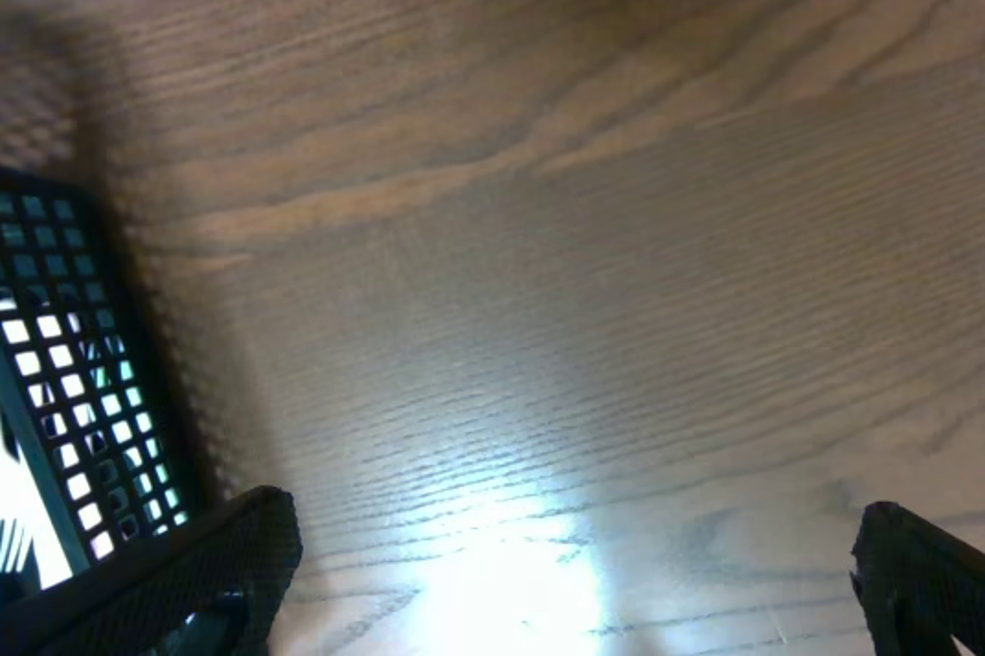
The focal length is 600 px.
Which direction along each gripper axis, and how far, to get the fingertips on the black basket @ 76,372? 198 millimeters to the left, 44 millimeters down and 132 millimeters forward
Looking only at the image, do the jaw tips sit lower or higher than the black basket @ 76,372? Lower
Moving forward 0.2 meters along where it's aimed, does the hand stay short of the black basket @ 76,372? No
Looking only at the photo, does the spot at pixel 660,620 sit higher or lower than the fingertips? Lower
